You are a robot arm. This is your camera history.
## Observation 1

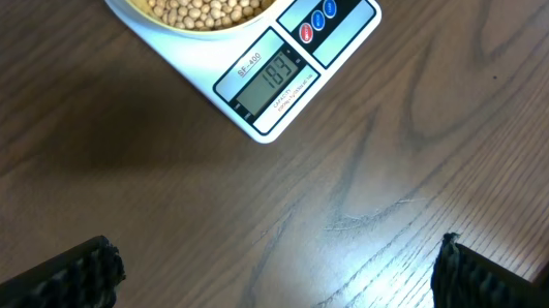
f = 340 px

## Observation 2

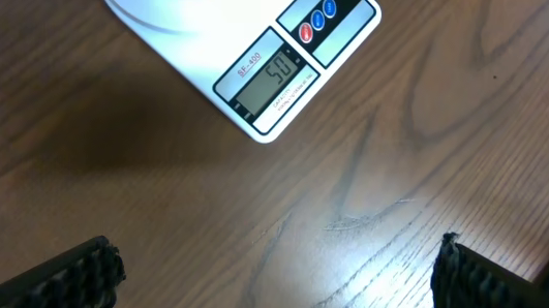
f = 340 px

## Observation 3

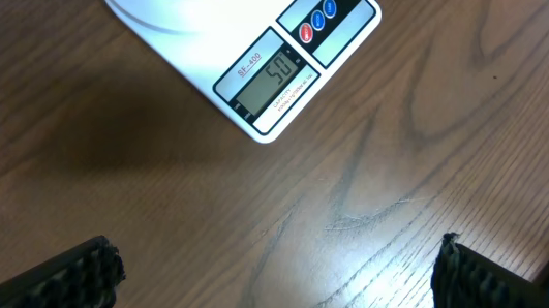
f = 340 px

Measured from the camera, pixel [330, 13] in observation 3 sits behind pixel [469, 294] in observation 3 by seven inches.
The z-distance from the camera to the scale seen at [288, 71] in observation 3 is ten inches.
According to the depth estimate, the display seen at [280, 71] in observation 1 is ten inches from the camera.
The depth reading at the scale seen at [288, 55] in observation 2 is ten inches.
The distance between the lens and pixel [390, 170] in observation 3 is eleven inches.
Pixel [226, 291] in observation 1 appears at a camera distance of ten inches.
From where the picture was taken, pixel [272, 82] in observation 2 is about ten inches away.
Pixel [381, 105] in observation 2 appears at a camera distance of eleven inches.
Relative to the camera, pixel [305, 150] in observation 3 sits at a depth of eleven inches.
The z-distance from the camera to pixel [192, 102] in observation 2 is eleven inches.
